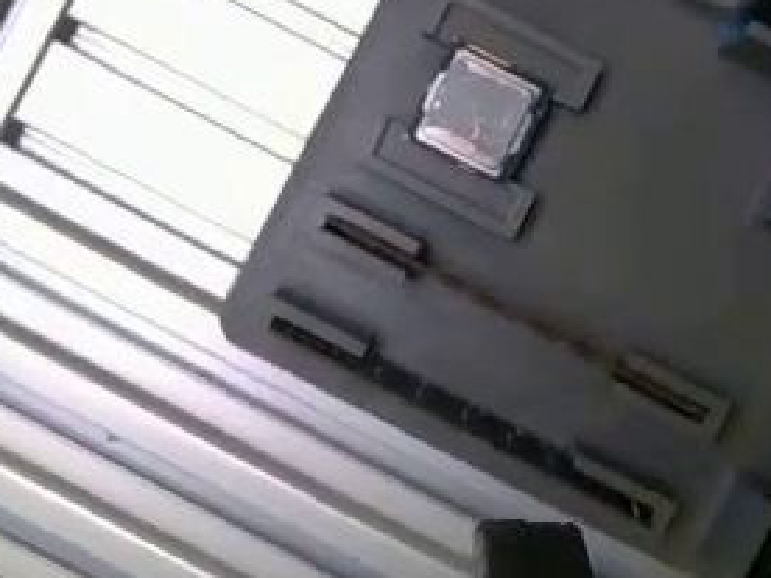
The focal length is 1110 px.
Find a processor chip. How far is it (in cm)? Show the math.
Pixel: (479, 113)
Edges: (430, 87), (527, 136)
Apparent size = √((527 - 430)² + (136 - 87)²) = 109 px
Real size ≈ 3.5 cm
Depth = focal length · real size / apparent size = 1110 · 3.5 / 109 = 35.6 cm
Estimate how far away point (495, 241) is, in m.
0.36
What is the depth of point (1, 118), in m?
0.37
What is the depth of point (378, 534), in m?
0.37
